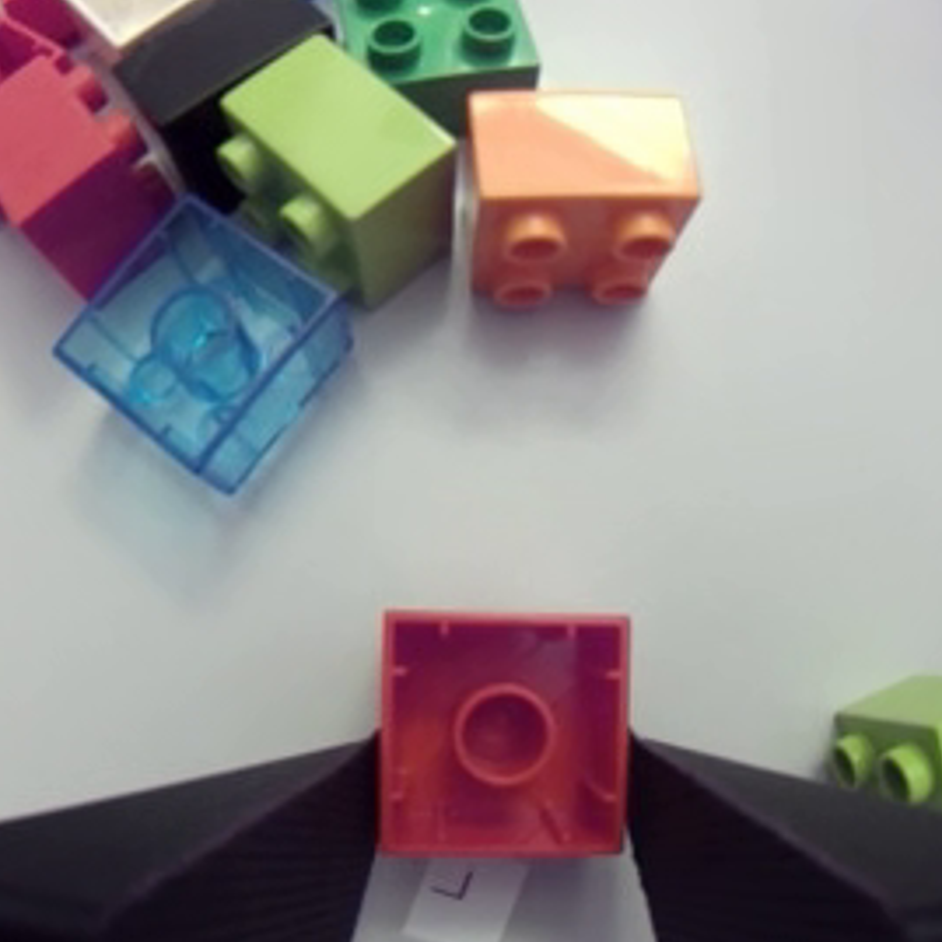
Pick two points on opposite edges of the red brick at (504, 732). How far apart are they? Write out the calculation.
True size ≈ 3.0 cm
Edge pixels: (504, 618), (504, 856)
Size in the image = 856 − 618 = 238 px
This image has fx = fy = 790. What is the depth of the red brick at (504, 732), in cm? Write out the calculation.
Distance from the camera = focal length × true size / size in the image = 790 × 3.0 / 238 = 10.0 cm
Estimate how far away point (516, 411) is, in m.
0.13
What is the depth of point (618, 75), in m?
0.14
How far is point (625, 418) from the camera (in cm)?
12.8
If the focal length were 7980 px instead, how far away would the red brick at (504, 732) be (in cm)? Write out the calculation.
Distance from the camera = focal length × true size / size in the image = 7980 × 3.0 / 238 = 100.6 cm
